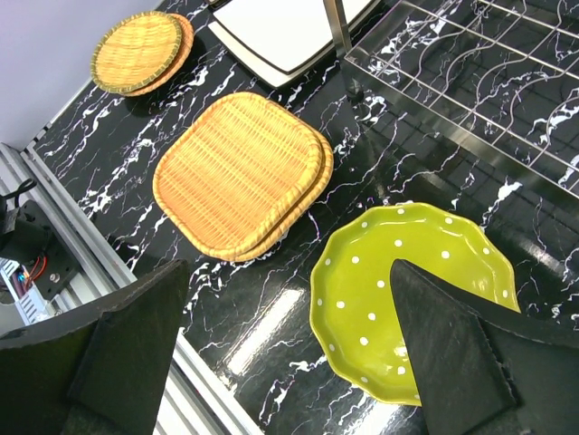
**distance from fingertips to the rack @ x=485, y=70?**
The fingertips are 41.4 centimeters from the rack @ x=485, y=70.

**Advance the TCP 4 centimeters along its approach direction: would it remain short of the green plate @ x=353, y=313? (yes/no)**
yes

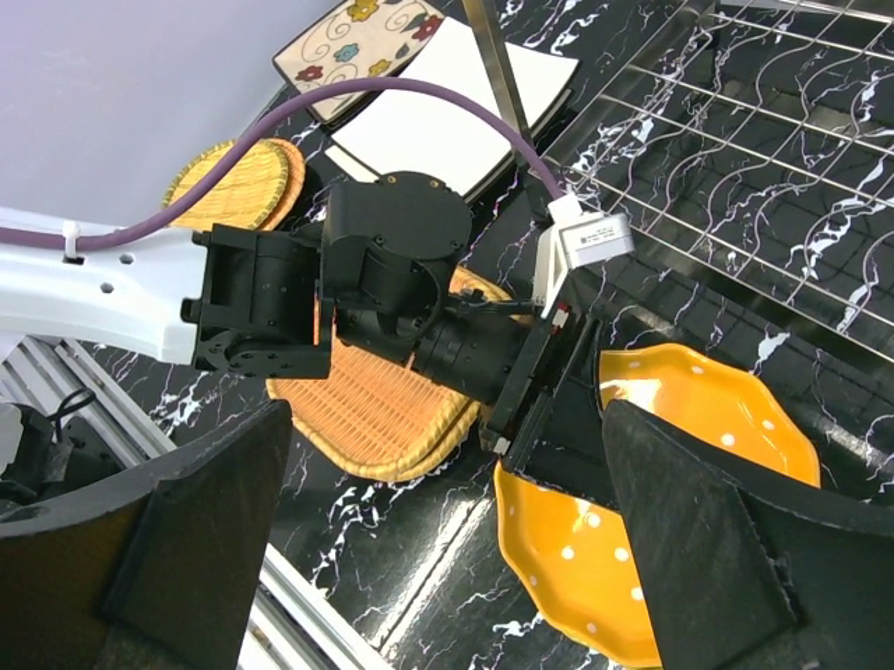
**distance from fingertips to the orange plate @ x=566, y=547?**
The fingertips are 27.4 centimeters from the orange plate.

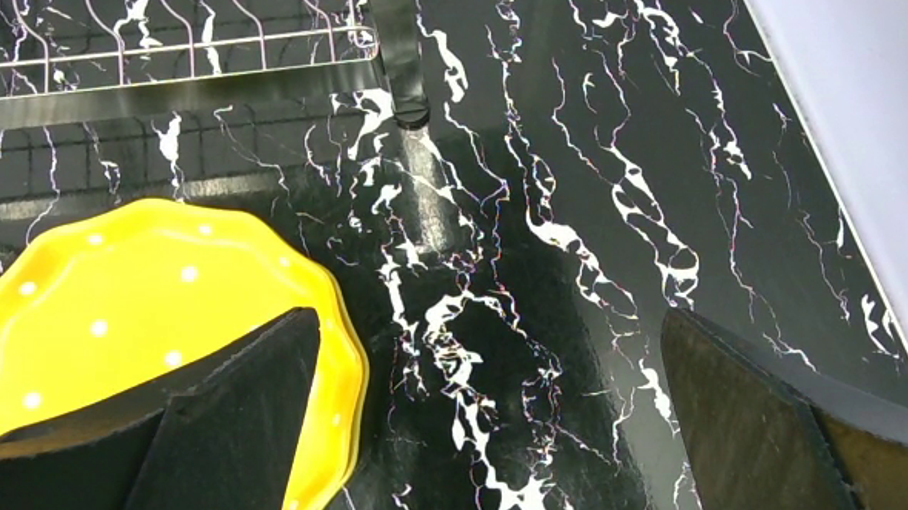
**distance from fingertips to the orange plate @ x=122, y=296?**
The fingertips are 25.0 centimeters from the orange plate.

